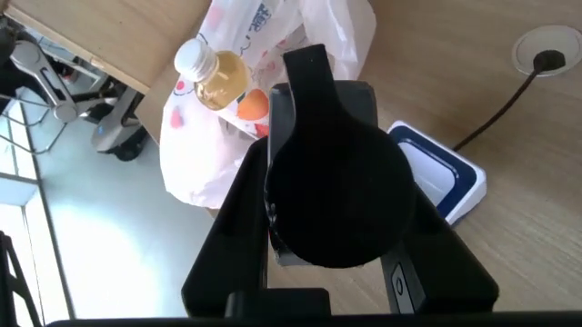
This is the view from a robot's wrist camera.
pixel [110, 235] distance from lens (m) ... 1.72
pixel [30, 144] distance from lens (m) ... 2.61
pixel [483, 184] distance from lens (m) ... 0.24
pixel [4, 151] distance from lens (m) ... 2.48
